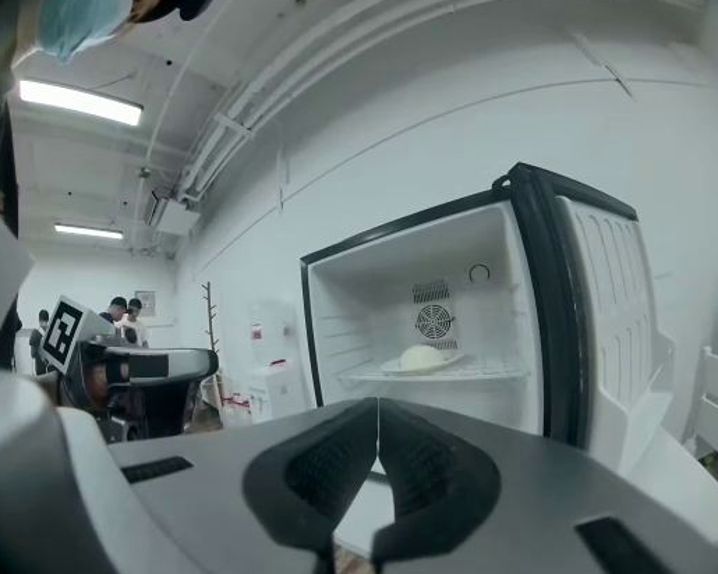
Query: Say whether the round white plate at (421, 367) is located less than 0.8 meters from the camera that shot this. Reply YES or NO.
Result: YES
Query: Give an estimate of the distance between the small round fan at (435, 322) and the round white plate at (421, 367). Answer in m.
Result: 0.16 meters
Query: Estimate how far from the lens the small round fan at (435, 322) is. Answer in m.
Result: 0.47 meters
